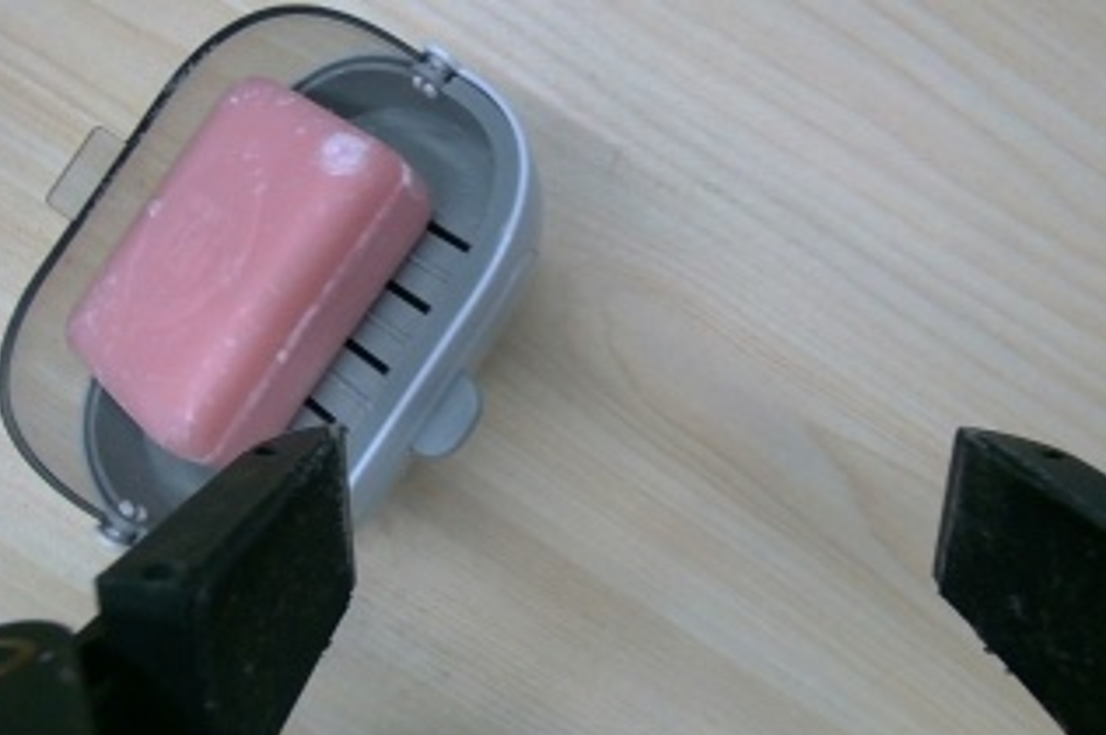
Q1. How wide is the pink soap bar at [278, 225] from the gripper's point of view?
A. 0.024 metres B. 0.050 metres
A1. B

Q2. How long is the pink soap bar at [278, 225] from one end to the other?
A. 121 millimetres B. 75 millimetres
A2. B

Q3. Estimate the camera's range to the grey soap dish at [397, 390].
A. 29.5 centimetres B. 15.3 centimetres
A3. B

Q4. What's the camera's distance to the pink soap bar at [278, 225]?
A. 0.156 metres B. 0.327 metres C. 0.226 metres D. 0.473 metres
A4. A

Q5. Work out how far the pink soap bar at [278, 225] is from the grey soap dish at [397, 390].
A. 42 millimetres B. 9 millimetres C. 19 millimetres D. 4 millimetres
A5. A

